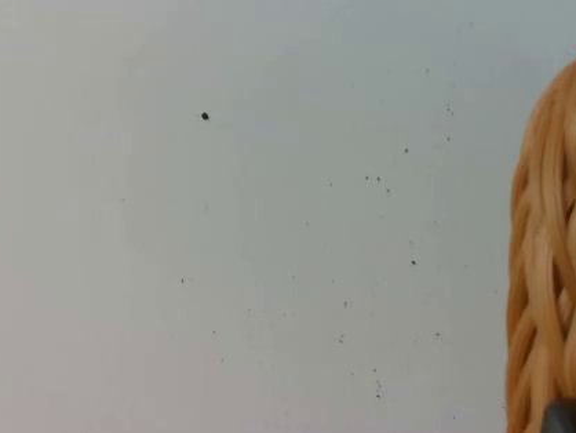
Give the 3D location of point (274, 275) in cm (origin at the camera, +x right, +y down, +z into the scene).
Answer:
(-0.4, 1.9, 28.0)

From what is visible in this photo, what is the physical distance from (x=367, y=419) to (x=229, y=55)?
0.132m

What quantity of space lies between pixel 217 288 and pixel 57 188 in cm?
5.8

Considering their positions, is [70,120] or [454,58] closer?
[70,120]

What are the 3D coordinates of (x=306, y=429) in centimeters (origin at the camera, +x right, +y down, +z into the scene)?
(0.6, 6.9, 27.4)

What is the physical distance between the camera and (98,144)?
264 millimetres

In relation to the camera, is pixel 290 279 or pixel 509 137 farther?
pixel 509 137

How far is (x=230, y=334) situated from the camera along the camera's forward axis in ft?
0.885

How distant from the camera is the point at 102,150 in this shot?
0.867 ft

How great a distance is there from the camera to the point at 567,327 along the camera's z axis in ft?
0.381

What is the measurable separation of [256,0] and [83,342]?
0.132 metres

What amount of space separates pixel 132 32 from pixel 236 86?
3.8cm

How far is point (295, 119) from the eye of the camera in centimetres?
29.6

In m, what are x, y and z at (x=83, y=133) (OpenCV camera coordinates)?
(-0.063, -0.026, 0.263)

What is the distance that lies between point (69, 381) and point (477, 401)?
0.475ft

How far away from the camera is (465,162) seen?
32.4 centimetres

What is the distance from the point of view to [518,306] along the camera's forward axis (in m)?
0.133

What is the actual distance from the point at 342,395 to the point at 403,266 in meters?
0.051

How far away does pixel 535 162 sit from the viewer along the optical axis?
12.4 cm

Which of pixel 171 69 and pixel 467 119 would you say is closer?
pixel 171 69

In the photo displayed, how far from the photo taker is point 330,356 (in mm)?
283
